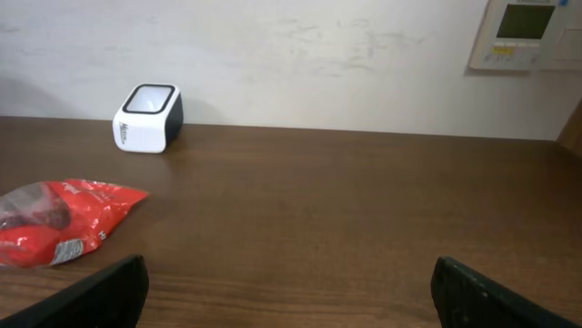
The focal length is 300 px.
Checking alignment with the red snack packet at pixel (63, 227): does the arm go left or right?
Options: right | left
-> left
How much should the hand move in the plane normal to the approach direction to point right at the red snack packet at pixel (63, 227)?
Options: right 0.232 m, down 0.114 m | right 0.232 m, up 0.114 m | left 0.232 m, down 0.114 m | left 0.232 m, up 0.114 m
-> left 0.232 m, down 0.114 m
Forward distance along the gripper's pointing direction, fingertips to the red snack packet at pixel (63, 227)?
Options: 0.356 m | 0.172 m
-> 0.172 m
